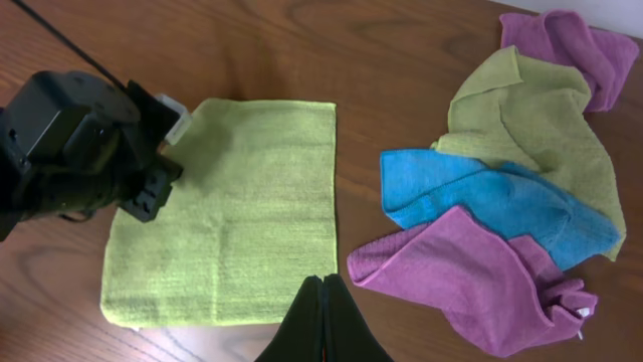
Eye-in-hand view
the surface at x=31, y=336 distance from lens: 41.8 centimeters
measured depth of the surface at x=579, y=26: 42.2 centimeters
the surface at x=417, y=34 distance from lens: 47.9 centimeters
